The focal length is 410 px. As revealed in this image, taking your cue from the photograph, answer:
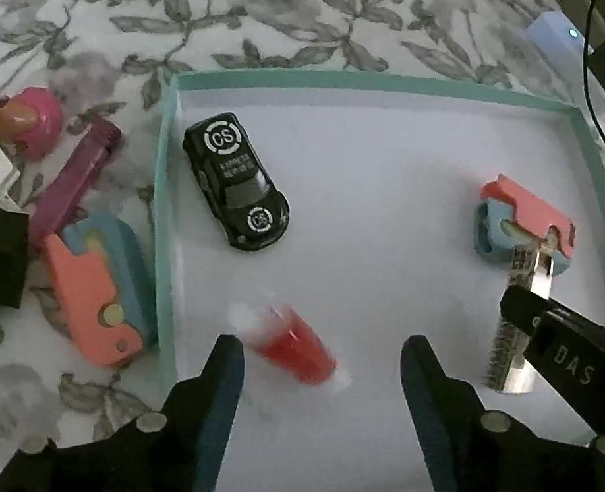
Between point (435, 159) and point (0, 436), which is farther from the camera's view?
point (435, 159)

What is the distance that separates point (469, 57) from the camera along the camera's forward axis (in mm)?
274

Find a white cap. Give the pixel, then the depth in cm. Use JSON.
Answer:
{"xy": [248, 318], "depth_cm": 18.9}

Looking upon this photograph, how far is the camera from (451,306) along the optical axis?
0.208m

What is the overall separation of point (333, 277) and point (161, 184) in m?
0.095

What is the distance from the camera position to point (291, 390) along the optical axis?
183 millimetres

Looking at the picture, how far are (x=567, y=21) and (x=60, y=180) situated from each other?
1.433 feet

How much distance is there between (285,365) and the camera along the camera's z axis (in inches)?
7.03

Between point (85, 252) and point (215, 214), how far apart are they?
6.6 cm

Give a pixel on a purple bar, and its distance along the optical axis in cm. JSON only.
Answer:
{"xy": [74, 182], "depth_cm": 18.8}

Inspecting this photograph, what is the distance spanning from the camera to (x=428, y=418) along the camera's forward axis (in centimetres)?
8.7

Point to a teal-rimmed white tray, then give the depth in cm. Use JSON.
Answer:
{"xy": [361, 80], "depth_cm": 21.5}

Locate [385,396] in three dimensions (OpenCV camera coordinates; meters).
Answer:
(0.041, 0.075, 0.189)

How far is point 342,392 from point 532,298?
101mm

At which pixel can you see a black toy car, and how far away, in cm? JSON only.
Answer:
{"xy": [236, 182], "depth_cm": 18.0}

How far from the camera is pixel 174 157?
0.647 ft

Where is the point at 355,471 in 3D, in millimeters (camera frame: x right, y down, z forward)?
(25, 110, 175)

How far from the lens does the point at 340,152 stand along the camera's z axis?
22.3 centimetres

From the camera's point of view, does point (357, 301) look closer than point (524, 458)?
No

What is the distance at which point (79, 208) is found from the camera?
0.192m

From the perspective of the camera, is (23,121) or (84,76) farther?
(84,76)
